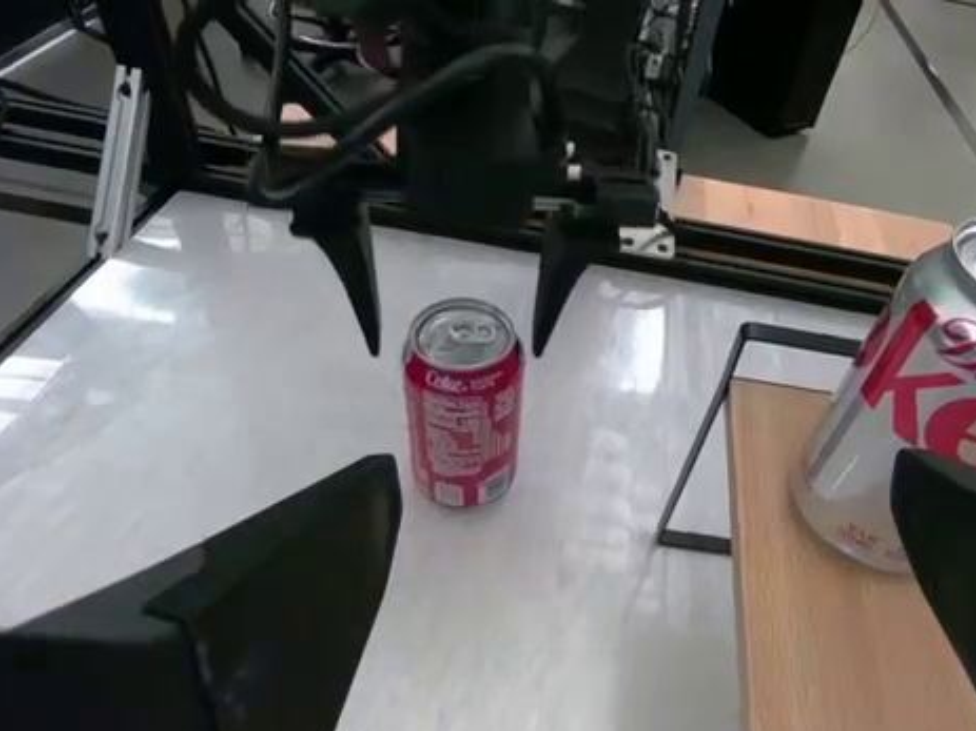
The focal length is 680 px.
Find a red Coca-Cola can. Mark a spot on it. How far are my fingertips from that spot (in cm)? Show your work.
Where the fingertips would meet: pixel (643, 493), depth ≈ 10.9 cm
Red Coca-Cola can: pixel (462, 348), depth ≈ 34.8 cm
Forward = object depth - fingertip depth = 34.8 - 10.9 = 23.9 cm
Right of the fingertips ≈ -6.9 cm
Down from the fingertips ≈ -3.3 cm
Total distance = √(forward² + right² + down²) = √(23.9² + (-6.9)² + (-3.3)²) = 25.1 cm
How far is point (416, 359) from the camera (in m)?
0.346
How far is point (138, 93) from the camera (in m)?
0.538
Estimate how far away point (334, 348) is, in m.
0.509
